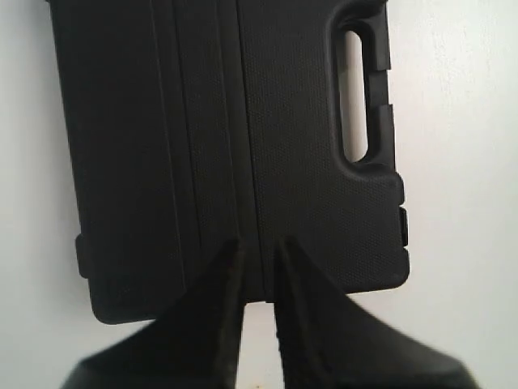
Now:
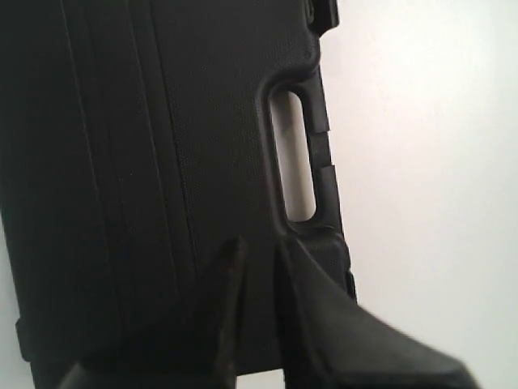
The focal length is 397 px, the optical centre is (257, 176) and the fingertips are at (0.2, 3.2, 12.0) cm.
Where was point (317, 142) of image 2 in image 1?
[376, 79]
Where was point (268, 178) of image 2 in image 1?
[331, 121]
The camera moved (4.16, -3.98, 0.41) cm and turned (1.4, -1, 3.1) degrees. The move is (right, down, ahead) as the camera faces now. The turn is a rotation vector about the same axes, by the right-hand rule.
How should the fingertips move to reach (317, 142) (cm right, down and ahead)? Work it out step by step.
Match in image 1: (376, 79)
Lens distortion: small
With the camera's turn undone = (376, 79) rotated by (-1.4, 1, -3.1) degrees = (378, 82)
Disparity in x = 378 - 317 = 61 px
Pixels from centre = 378 - 257 = 121 px
Depth = (focal length · move right - pixels from centre · move ahead) / disparity = (397 · 4.16 - 121 · 0.41) / 61 = (1651.52 - 49.61) / 61 = 1601.91 / 61 = 26.3 cm
Right of the camera = (x - centre x) · depth / focal length = (317 - 257) · 26.3 / 397 = 4.0 cm
Down from the camera = (y - centre y) · depth / focal length = (142 - 176) · 26.3 / 397 = -2.3 cm
Offset = (right, down, depth) - fingertips = (4.0, -2.3, 26.3) - (0.2, 3.2, 12.0) = (3.8, -5.5, 14.3) cm
Between the fingers? no
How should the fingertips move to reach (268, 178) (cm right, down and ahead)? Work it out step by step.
Match in image 1: (331, 121)
Lens distortion: small
With the camera's turn undone = (331, 121) rotated by (-1.4, 1, -3.1) degrees = (335, 127)
Disparity in x = 335 - 268 = 67 px
Pixels from centre = 335 - 257 = 78 px
Depth = (focal length · move right - pixels from centre · move ahead) / disparity = (397 · 4.16 - 78 · 0.41) / 67 = (1651.52 - 31.98) / 67 = 1619.54 / 67 = 24.2 cm
Right of the camera = (x - centre x) · depth / focal length = (268 - 257) · 24.2 / 397 = 0.7 cm
Down from the camera = (y - centre y) · depth / focal length = (178 - 176) · 24.2 / 397 = 0.1 cm
Offset = (right, down, depth) - fingertips = (0.7, 0.1, 24.2) - (0.2, 3.2, 12.0) = (0.5, -3.1, 12.2) cm
Between the fingers? no
